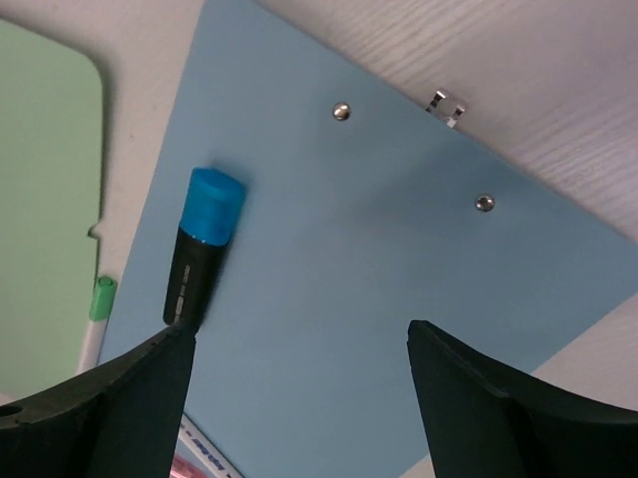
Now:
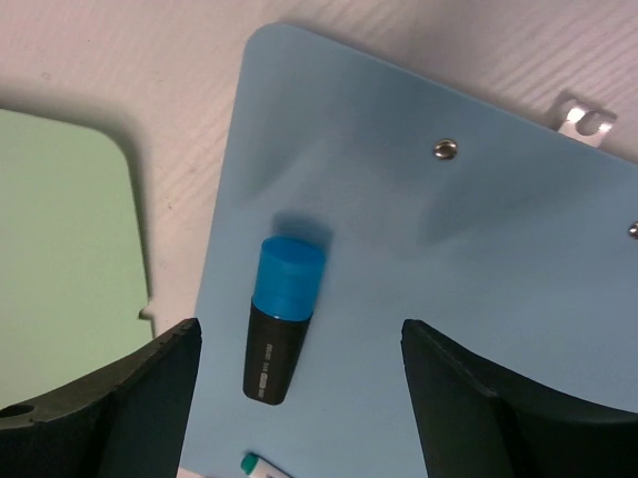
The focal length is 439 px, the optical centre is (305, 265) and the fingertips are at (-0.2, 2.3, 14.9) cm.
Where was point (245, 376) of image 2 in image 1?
[166, 301]
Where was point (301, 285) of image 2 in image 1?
[222, 213]
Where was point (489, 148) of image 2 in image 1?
[375, 116]
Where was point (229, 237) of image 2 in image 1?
[172, 167]
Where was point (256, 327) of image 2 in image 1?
[181, 249]
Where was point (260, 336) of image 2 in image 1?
[183, 258]
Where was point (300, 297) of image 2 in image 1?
[220, 224]
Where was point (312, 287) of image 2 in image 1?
[232, 217]
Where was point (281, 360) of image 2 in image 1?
[197, 284]
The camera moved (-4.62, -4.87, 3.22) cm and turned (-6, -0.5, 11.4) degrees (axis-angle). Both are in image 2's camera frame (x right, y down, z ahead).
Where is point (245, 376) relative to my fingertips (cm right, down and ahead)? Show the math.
In image 1: (166, 301)
Lens distortion: small
Without the rotation = (166, 301) rotated by (6, 0.5, -11.4) degrees = (176, 281)
Disparity in y = 281 - 376 = -95 px
Pixels from centre = 281 - 265 = 16 px
Depth = (focal length × move down - pixels from centre × move ahead) / disparity = (439 × (-4.87) - 16 × 3.22) / (-95) = (-2137.93 - 51.52) / (-95) = -2189.45 / (-95) = 23.0 cm
Right of the camera = (x - centre x) × depth / focal length = (245 - 305) × 23.0 / 439 = -3.1 cm
Down from the camera = (y - centre y) × depth / focal length = (376 - 265) × 23.0 / 439 = 5.8 cm
Offset = (right, down, depth) - fingertips = (-3.1, 5.8, 23.0) - (-0.2, 2.3, 14.9) = (-2.9, 3.5, 8.1) cm
Is that point where the fingertips would close? no
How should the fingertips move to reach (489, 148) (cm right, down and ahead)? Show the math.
In image 1: (375, 116)
Lens distortion: small
Without the rotation = (375, 116) rotated by (6, 0.5, -11.4) degrees = (345, 51)
Disparity in x = 345 - 489 = -144 px
Pixels from centre = 345 - 305 = 40 px
Depth = (focal length × move right - pixels from centre × move ahead) / disparity = (439 × (-4.62) - 40 × 3.22) / (-144) = (-2028.18 - 128.8) / (-144) = -2156.98 / (-144) = 15.0 cm
Right of the camera = (x - centre x) × depth / focal length = (489 - 305) × 15.0 / 439 = 6.3 cm
Down from the camera = (y - centre y) × depth / focal length = (148 - 265) × 15.0 / 439 = -4.0 cm
Offset = (right, down, depth) - fingertips = (6.3, -4.0, 15.0) - (-0.2, 2.3, 14.9) = (6.5, -6.3, 0.1) cm
Is that point where the fingertips would close? no
